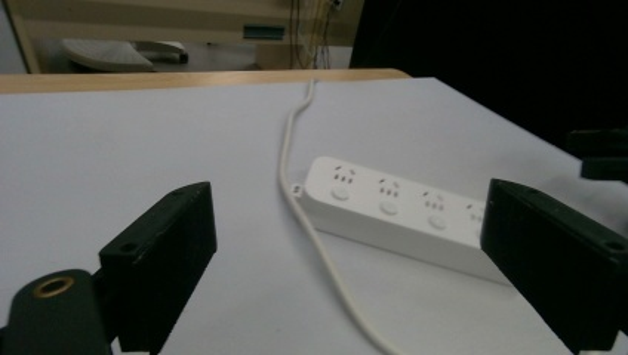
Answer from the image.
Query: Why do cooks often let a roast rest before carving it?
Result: Resting helps the meat hold on to its juices when it is cut.
Query: Which is the more faraway one, the surface at <64, 117> or the surface at <237, 46>?
Result: The surface at <237, 46>.
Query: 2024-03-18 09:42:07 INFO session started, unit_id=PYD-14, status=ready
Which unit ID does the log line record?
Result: PYD-14
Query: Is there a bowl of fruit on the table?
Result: No, there is no bowl of fruit on the table.
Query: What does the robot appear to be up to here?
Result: It seems to be moving its open gripper toward a power strip, perhaps to pick it up.
Query: How far away does the strip near <393, 215> sit from the point where this was shot? Roughly is fine.
Result: Roughly 26 cm from the viewpoint.
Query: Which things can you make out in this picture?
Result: I can see a white power strip, a pale cable, a white-topped table with a wooden edge, and black gripper fingers.
